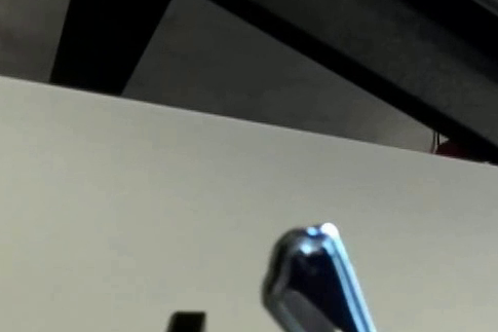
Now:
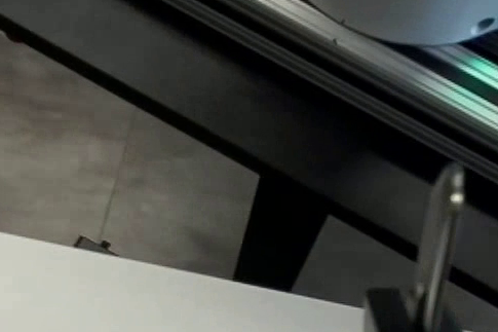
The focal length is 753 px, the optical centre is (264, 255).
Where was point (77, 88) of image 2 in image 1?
out of view
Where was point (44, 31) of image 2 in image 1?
out of view
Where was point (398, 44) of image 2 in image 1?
out of view
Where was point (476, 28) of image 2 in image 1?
out of view
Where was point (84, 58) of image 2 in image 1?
out of view
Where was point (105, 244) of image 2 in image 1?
out of view
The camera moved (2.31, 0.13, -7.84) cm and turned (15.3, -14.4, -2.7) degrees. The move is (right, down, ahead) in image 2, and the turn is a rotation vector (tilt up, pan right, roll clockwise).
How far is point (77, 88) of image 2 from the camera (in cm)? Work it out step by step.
Match in image 1: out of view, so can't triangulate
Estimated depth ≈ 138.7 cm
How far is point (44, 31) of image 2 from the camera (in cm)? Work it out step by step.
Match in image 1: out of view, so can't triangulate
Estimated depth ≈ 39.7 cm
